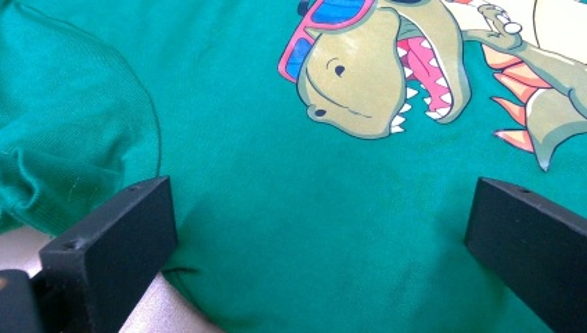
From the camera, how far is the spot at (238,283) in mm? Use a full sentence.
Answer:
Seen from the camera, the spot at (238,283) lies at a depth of 82 mm.
When you look at this photo, can you tell me which of the two, the spot at (85,255) or the spot at (130,138), is positioned farther away from the camera that took it? Use a full sentence.
Answer:
Of the two, the spot at (85,255) and the spot at (130,138), the farther is the spot at (130,138).
Looking at this photo, is the spot at (476,301) or the spot at (529,63) farther from where the picture was taken? Use a full sentence.
Answer:
Of the pair the spot at (476,301) and the spot at (529,63), the one farther out is the spot at (529,63).
How far off is the spot at (380,294) from whoever took this picture in mm? Use a full sentence.
Answer:
The depth of the spot at (380,294) is 80 mm.
distance the spot at (476,301) and the spot at (529,63)
Give it in mm. Use a full sentence.
Answer:
The distance of the spot at (476,301) from the spot at (529,63) is about 92 mm.
